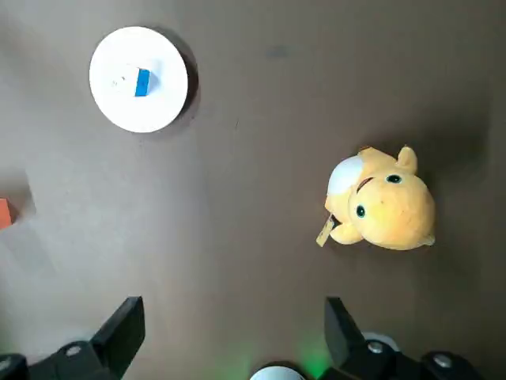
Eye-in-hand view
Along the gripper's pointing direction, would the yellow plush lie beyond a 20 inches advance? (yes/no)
no
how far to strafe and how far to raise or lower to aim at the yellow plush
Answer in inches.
6.9 inches to the right, then 0.2 inches up
